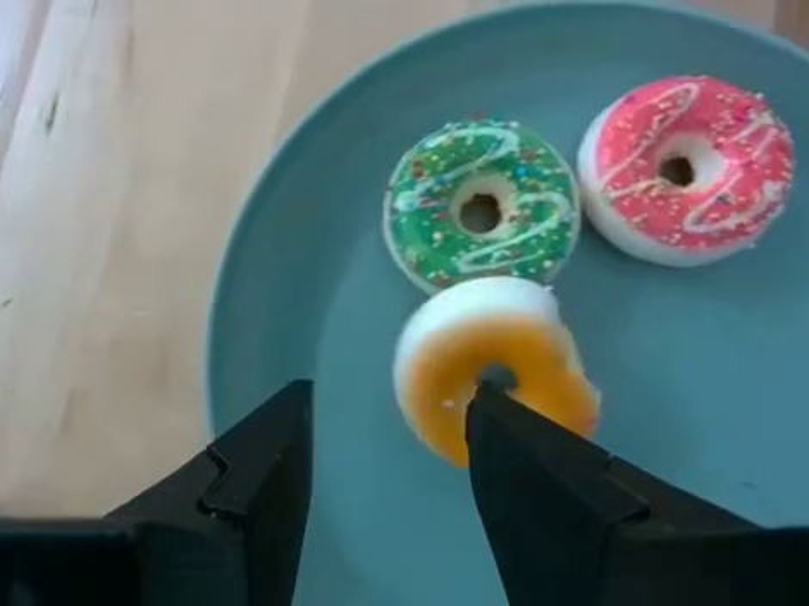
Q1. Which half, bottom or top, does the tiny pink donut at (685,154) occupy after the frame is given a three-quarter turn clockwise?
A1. Top

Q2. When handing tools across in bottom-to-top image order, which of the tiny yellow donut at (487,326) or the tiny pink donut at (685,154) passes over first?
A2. The tiny yellow donut

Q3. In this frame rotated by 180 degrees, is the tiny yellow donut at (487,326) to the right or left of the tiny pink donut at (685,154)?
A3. Right

